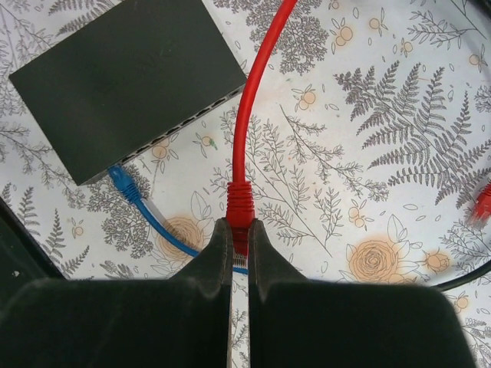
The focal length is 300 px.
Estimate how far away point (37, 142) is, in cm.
26.0
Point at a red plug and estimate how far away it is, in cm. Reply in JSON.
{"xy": [241, 215], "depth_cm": 14.2}
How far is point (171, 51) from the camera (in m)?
0.226
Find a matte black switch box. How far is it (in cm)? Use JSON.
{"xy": [152, 64], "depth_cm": 22.7}
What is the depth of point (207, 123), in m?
0.256
